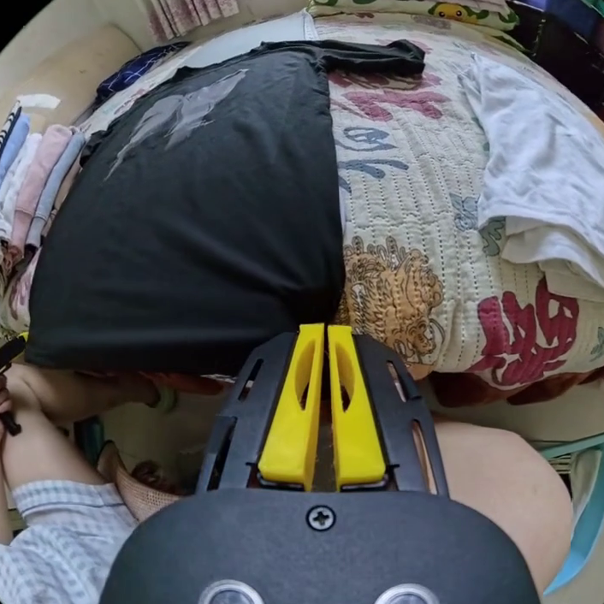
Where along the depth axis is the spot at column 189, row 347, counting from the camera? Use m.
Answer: about 0.178 m
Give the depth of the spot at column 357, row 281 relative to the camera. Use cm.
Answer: about 18.8 cm
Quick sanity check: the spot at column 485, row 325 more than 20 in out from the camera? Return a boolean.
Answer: false
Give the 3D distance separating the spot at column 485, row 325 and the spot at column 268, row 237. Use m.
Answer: about 0.194 m
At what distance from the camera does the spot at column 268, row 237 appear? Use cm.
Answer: about 19.2 cm
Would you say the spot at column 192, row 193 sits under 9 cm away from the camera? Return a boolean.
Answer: false
